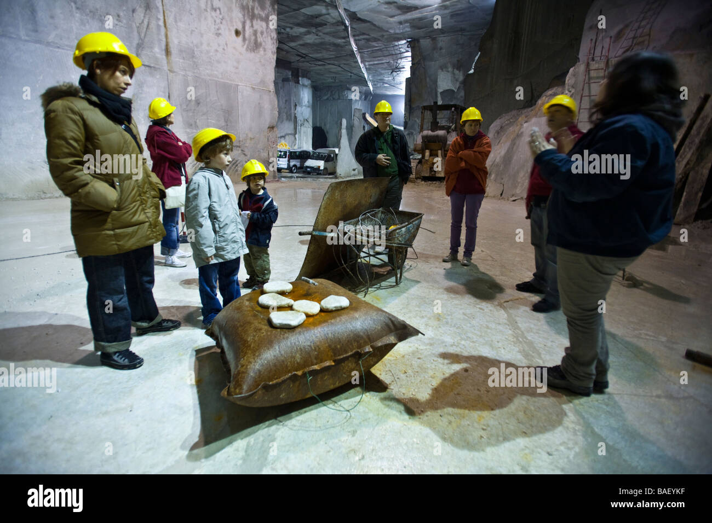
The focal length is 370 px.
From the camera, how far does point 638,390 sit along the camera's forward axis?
2.27m

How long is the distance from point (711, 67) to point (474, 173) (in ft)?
17.7

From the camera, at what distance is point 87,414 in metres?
1.93

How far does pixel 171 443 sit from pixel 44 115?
1.81 m

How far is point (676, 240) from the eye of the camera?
568cm

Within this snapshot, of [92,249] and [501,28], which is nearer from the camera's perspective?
[92,249]

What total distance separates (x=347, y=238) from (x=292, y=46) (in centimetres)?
1899

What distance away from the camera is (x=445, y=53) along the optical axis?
65.5 feet

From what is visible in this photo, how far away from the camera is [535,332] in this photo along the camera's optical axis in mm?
2998

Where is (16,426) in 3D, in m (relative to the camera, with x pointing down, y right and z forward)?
(0.83, -1.71, 1.83)

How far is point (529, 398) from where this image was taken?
219cm

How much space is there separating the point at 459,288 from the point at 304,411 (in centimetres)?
240

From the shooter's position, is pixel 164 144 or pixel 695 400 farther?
pixel 164 144

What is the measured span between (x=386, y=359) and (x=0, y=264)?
4219mm

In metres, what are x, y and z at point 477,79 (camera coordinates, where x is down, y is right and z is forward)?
(-8.99, 5.97, 17.97)

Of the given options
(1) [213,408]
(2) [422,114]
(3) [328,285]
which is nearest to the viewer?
(1) [213,408]

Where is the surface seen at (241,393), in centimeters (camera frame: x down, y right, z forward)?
(60, -52, 166)

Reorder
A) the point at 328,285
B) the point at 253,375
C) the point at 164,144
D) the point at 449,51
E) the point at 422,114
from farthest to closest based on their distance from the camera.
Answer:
the point at 449,51, the point at 422,114, the point at 164,144, the point at 328,285, the point at 253,375

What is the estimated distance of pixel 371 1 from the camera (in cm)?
1446

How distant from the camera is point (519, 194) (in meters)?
10.0

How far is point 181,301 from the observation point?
340cm

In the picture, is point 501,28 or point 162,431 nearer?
point 162,431
